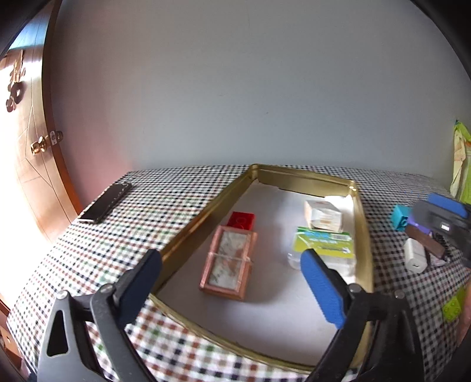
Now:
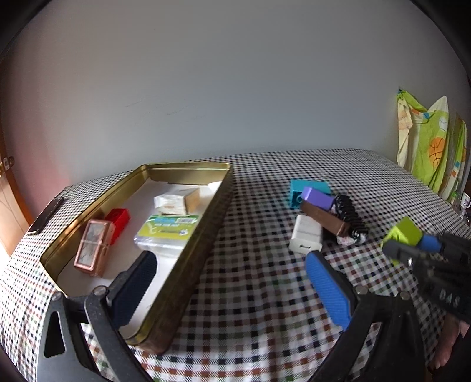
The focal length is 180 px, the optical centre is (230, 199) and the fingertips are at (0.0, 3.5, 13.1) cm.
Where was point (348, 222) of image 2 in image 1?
[445, 247]
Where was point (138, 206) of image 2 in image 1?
[258, 212]
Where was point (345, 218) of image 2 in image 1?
[441, 244]
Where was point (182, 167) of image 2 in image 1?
[291, 173]
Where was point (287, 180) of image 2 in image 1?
[384, 202]
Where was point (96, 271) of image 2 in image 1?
[242, 295]
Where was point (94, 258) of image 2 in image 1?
[240, 278]
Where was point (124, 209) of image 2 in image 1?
[251, 214]
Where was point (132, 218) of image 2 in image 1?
[256, 227]
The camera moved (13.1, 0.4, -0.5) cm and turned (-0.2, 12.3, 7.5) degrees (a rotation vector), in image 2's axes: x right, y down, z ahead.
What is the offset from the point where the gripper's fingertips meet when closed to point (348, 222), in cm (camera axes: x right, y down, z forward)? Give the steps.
Match in image 1: (445, 247)
Lens distortion: too large to triangulate
Depth ≈ 15.0 cm
Right of the camera ≈ 11.7 cm
Down from the camera ≈ 2.2 cm
Offset = (right, down, depth) − fingertips = (11.7, 2.2, 15.0) − (0.0, 3.5, 13.1) = (11.7, -1.3, 1.9) cm
Would closing now pinch that exact spot? no
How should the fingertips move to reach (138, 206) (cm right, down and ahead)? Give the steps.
Match in image 1: (258, 212)
Lens distortion: too large to triangulate
Depth ≈ 25.0 cm
Right of the camera ≈ -14.1 cm
Down from the camera ≈ 1.1 cm
Offset = (right, down, depth) − fingertips = (-14.1, 1.1, 25.0) − (0.0, 3.5, 13.1) = (-14.1, -2.4, 11.9) cm
Would closing now pinch that exact spot? no
